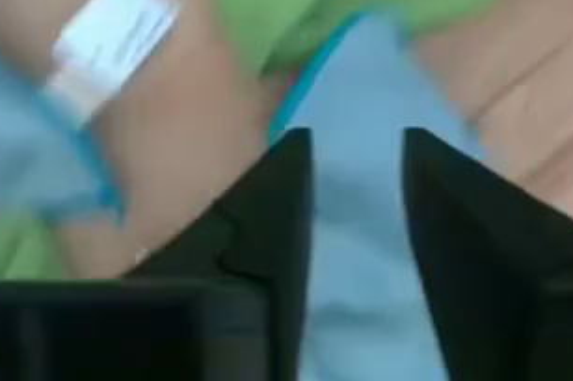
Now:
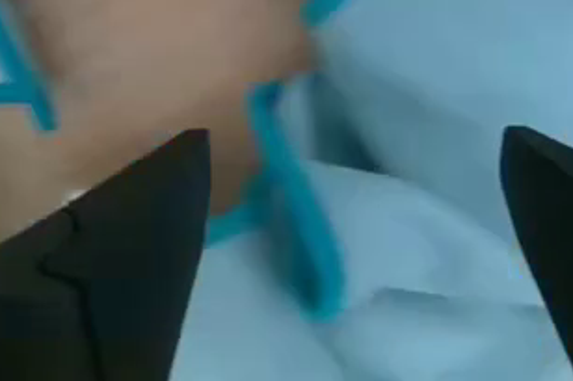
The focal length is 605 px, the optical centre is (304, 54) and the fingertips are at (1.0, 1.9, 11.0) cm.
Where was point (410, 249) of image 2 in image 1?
[336, 269]
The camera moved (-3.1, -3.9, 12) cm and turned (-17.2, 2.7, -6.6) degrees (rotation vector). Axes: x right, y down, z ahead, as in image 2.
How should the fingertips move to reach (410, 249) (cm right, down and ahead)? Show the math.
In image 1: (336, 269)
Lens distortion: small
Without the rotation = (336, 269) rotated by (17.2, -2.7, 6.6) degrees = (293, 80)
Disparity in y = 80 − 249 = -169 px
Pixels from centre = 80 − 54 = 26 px
Depth = (focal length × move down − pixels from centre × move ahead) ÷ disparity = (605 × (-3.9) − 26 × 12) ÷ (-169) = (-2359.5 − 312) ÷ (-169) = -2671.5 ÷ (-169) = 15.8 cm
Right of the camera = (x − centre x) × depth ÷ focal length = (410 − 304) × 15.8 ÷ 605 = 2.8 cm
Down from the camera = (y − centre y) × depth ÷ focal length = (249 − 54) × 15.8 ÷ 605 = 5.1 cm
Offset = (right, down, depth) − fingertips = (2.8, 5.1, 15.8) − (1.0, 1.9, 11.0) = (1.8, 3.2, 4.8) cm
Is that point where the fingertips would close? no
